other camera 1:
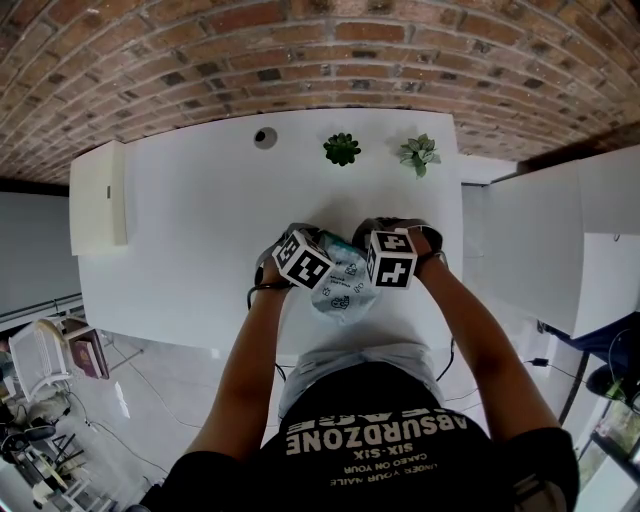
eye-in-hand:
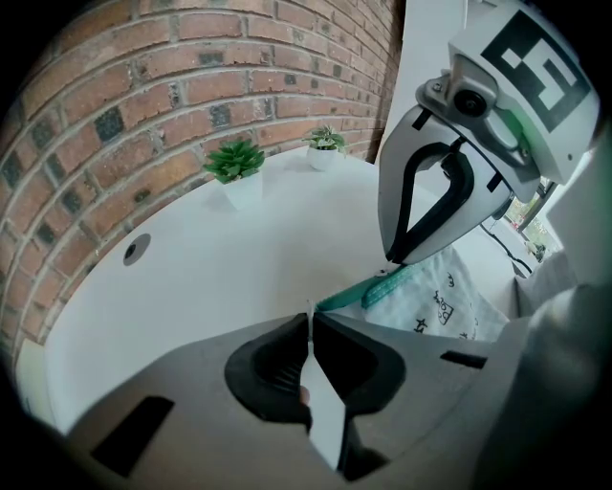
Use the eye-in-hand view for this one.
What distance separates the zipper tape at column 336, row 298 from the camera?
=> 10.6 cm
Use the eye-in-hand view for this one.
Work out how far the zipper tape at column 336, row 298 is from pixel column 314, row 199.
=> 14.9 cm
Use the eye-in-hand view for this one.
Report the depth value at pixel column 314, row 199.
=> 20.9 cm
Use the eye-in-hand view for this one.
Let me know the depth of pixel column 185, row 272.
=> 12.7 cm
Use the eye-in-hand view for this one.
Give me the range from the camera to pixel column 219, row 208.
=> 19.3 cm
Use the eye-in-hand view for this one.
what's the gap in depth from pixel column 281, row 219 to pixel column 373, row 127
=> 44.3 cm
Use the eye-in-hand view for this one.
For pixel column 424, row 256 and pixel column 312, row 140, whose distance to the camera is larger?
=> pixel column 312, row 140
